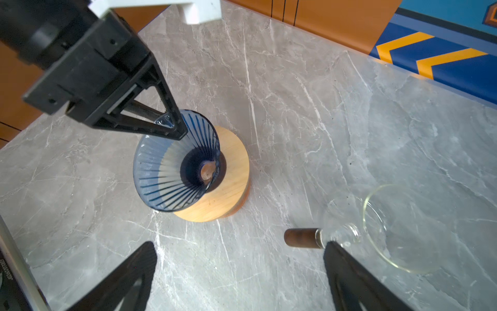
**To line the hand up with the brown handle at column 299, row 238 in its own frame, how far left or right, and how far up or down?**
73 millimeters to the right / 101 millimeters down

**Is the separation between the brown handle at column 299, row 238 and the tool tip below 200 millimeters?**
yes

